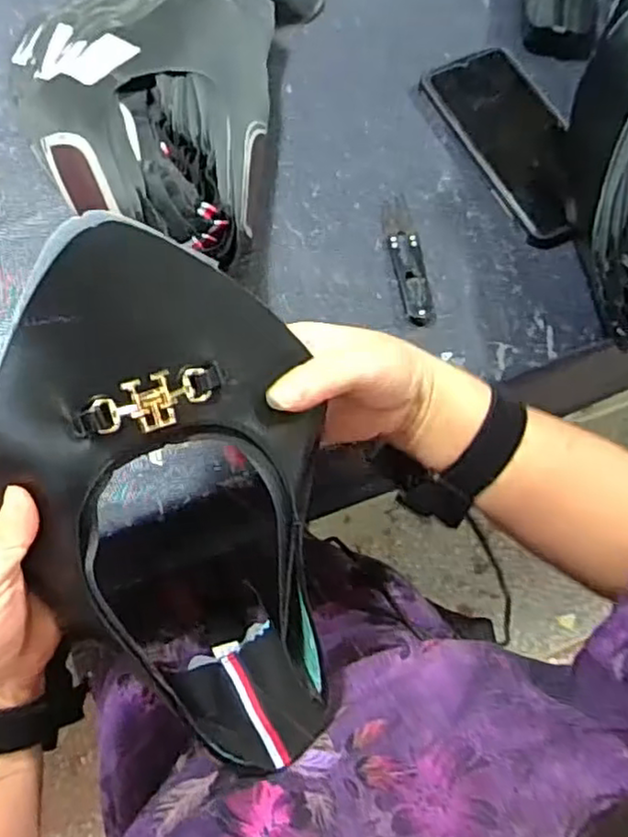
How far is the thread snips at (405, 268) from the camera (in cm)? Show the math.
Endpoints: (391, 197), (426, 326)
Real size ≈ 9.2 cm
Size in the image = √((426 − 391)² + (326 − 197)²) = 134 px
Focal length ≈ 680 px
Distance from the camera = focal length × real size / size in the image = 680 × 9.2 / 134 = 46.7 cm
